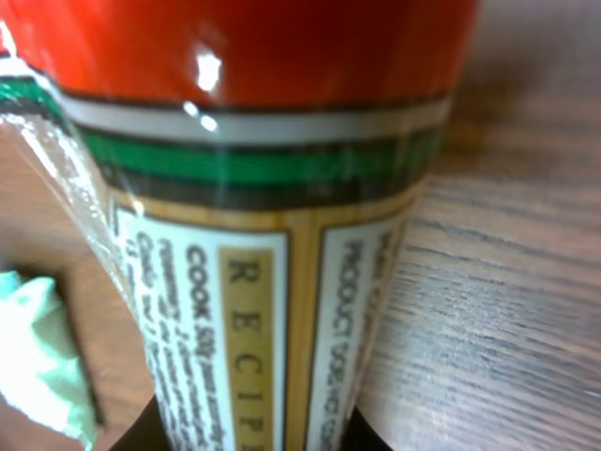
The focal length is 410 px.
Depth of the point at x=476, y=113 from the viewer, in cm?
I'd say 11.2cm.
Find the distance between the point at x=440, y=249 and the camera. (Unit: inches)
The point at x=440, y=249 sits about 5.1in away.
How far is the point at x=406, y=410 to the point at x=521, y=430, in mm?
Estimated: 36mm.
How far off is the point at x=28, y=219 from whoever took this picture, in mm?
212mm.
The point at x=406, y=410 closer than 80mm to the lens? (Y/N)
N
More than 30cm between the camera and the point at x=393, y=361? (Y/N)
N
